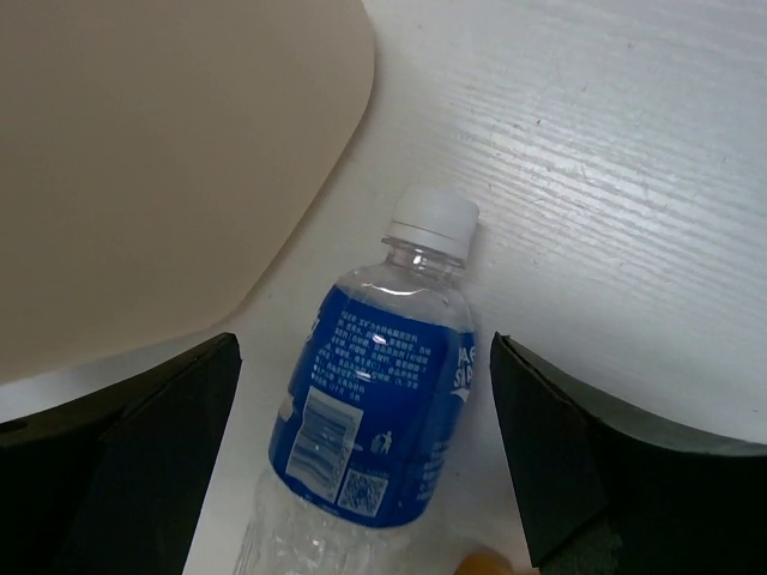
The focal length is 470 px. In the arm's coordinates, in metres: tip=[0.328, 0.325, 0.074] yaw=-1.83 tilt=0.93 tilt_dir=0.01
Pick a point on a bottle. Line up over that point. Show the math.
Bottle: at (379, 386)
Spot straight below the gripper: (364, 346)
Offset right in the image ~ 0.006 m
Offset up in the image ~ -0.012 m
Image right, in the arm's axes = (cos(yaw), sin(yaw)) = (cos(-1.83), sin(-1.83)) = (-0.256, -0.967)
Image up, in the arm's axes = (-sin(yaw), cos(yaw)) = (0.967, -0.256)
Move = offset right * image right + offset up * image up = 0.006 * (-0.256, -0.967) + (-0.012) * (0.967, -0.256) = (-0.013, -0.003) m
New position = tip + move = (0.328, 0.325) + (-0.013, -0.003) = (0.315, 0.322) m
Length of the move = sqrt((-0.013)**2 + (-0.003)**2) = 0.013 m
Already lined up (within 0.02 m)? 0.013 < 0.02, so yes
